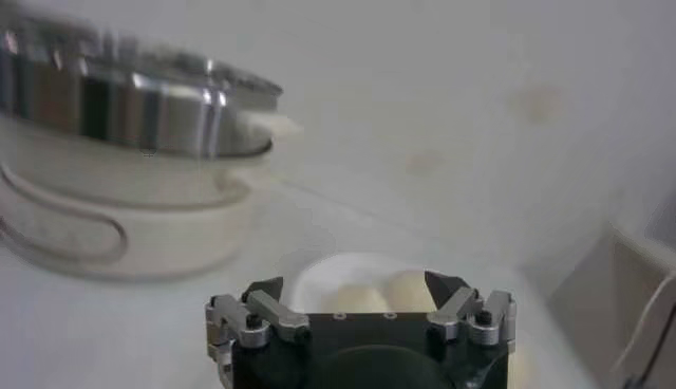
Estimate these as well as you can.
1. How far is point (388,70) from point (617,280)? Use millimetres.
591 millimetres
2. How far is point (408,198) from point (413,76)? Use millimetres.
235 millimetres
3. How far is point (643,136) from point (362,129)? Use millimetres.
487 millimetres
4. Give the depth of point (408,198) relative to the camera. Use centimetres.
71.1 centimetres
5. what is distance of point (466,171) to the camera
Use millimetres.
672 millimetres
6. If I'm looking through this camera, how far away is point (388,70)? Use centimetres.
66.4 centimetres
